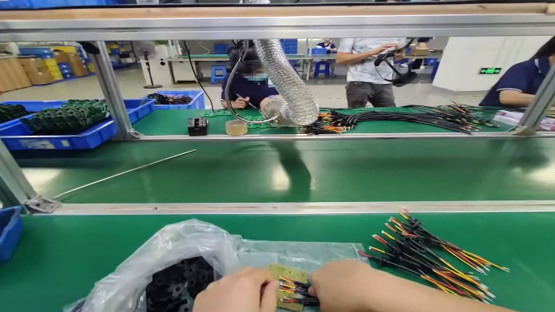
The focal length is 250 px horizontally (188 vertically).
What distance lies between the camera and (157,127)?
1212 mm

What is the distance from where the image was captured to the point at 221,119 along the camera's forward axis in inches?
48.48

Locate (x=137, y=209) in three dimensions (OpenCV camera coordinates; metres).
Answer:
(-0.315, 0.155, 0.587)

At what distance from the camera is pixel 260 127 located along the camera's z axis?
3.406ft

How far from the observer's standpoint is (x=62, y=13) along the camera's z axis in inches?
12.70

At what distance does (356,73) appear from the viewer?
1.743 meters

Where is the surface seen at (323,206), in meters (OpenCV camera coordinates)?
(0.103, 0.146, 0.618)

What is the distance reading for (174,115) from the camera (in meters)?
1.299

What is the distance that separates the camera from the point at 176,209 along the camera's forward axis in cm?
58.7

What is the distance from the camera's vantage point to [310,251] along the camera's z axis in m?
0.500

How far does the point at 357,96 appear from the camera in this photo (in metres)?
1.829

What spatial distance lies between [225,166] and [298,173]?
0.236 meters

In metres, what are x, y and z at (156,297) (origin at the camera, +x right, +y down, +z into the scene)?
(-0.173, 0.262, 0.404)
